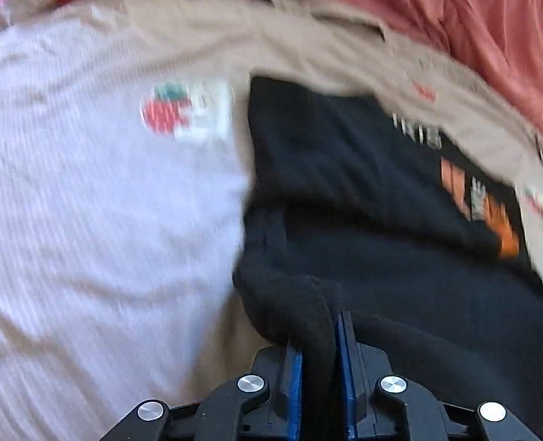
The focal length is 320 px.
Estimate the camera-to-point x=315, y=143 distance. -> 26.5 centimeters
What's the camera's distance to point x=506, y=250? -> 30.6 centimeters
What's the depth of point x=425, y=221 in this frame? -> 26.9 centimeters
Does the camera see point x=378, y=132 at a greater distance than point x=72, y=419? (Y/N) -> Y
